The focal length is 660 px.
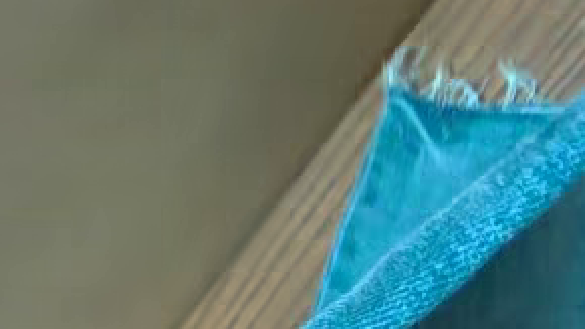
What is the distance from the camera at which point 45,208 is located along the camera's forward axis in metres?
0.27

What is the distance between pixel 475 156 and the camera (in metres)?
0.29

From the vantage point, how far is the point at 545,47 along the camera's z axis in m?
0.28

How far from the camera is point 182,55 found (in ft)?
0.87

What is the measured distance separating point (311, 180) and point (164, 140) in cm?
8.5

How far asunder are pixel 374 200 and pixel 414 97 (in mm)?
52

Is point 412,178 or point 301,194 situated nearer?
point 412,178

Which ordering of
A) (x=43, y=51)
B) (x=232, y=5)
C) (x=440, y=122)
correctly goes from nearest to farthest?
(x=43, y=51)
(x=232, y=5)
(x=440, y=122)

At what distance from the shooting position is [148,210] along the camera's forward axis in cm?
30.2

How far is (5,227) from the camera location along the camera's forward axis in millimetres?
262

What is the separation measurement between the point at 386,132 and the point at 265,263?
9.2 centimetres

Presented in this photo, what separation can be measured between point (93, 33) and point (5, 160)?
0.06 metres

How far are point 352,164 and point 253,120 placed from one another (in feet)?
0.18

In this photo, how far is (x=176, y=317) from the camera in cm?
36.2

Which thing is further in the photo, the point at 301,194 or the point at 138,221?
the point at 301,194

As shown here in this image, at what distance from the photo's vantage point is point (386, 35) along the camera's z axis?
0.32 meters

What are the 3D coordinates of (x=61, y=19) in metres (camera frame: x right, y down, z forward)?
(-0.080, -0.050, 0.226)

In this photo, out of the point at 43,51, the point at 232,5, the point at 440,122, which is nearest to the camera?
the point at 43,51

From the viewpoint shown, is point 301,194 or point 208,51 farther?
point 301,194

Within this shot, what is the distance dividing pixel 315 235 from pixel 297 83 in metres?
0.07

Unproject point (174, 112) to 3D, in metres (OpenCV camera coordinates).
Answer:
(-0.050, -0.022, 0.278)

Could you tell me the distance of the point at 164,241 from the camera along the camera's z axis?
32.0 centimetres

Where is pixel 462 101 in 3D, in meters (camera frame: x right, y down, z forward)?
(0.077, -0.028, 0.297)
